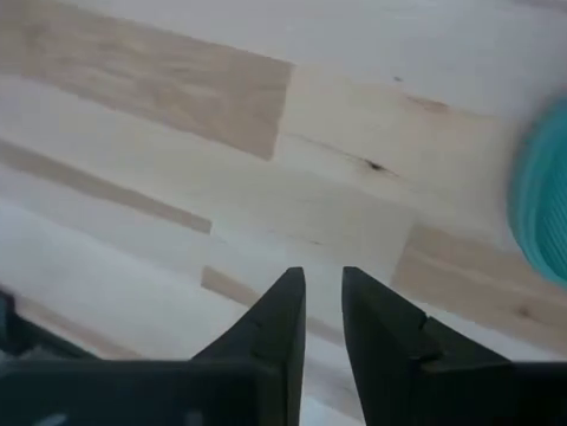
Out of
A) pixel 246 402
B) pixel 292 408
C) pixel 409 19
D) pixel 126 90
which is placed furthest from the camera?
pixel 126 90

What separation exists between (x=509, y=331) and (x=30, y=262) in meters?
0.309

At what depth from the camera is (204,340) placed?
0.242 meters

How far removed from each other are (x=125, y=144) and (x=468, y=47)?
178 mm

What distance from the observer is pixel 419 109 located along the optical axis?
0.525 ft

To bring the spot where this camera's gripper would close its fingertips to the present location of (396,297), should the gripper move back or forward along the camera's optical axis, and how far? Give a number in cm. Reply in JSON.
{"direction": "back", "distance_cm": 2.5}

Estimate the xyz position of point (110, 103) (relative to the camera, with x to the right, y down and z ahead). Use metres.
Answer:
(-0.096, -0.061, 0.214)

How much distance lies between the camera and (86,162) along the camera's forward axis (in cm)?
23.0

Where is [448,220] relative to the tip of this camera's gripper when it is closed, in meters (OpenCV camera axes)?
(0.061, -0.016, 0.060)

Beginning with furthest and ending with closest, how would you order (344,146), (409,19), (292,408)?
1. (344,146)
2. (409,19)
3. (292,408)

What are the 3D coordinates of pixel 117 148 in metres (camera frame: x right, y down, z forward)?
(-0.095, -0.037, 0.221)

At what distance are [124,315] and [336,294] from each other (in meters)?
0.151

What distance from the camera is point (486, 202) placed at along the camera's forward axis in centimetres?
16.2

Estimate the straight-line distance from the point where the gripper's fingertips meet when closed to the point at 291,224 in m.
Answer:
0.089

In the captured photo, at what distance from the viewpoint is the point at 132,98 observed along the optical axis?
8.19 inches

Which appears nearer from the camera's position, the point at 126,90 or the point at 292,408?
the point at 292,408

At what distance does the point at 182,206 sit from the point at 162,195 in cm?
1.4

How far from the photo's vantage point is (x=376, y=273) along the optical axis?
189 millimetres

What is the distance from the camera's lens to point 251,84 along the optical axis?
0.183 m

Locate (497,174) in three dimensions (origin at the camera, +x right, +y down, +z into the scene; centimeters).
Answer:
(8.8, -1.6, 15.7)

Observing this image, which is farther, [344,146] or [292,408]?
[344,146]

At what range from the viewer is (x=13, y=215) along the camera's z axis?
0.884ft

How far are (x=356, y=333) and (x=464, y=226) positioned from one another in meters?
0.103

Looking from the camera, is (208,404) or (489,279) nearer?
(208,404)

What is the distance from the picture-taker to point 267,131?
18.7cm

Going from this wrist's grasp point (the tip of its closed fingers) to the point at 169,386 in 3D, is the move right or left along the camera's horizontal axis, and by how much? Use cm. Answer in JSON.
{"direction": "left", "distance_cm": 2.2}

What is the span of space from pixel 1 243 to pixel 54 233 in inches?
2.52
